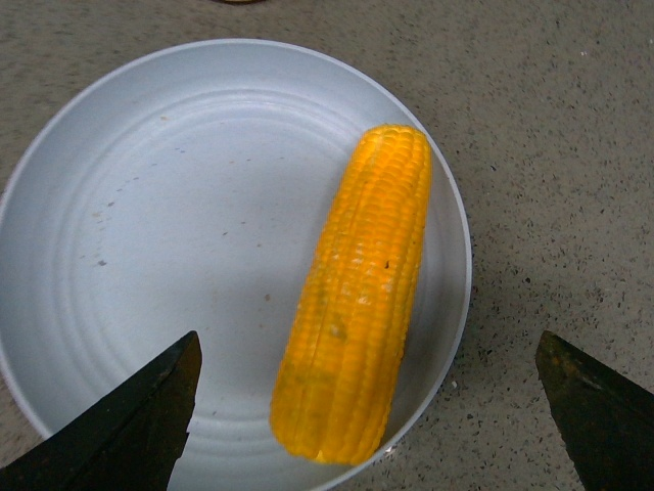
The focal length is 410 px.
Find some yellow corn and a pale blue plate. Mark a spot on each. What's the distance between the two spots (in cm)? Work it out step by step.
Yellow corn: at (358, 292), depth ~ 16.7 cm
Pale blue plate: at (154, 235), depth ~ 21.2 cm
Offset in the image plane ~ 10.6 cm
Depth offset = 21.2 - 16.7 = 4.5 cm
Distance = sqrt(offset in the image plane**2 + depth offset**2) = sqrt(10.6**2 + 4.5**2) = 11.5 cm
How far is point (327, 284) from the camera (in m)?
0.171
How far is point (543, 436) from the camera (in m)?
0.207
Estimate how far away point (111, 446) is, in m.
0.065
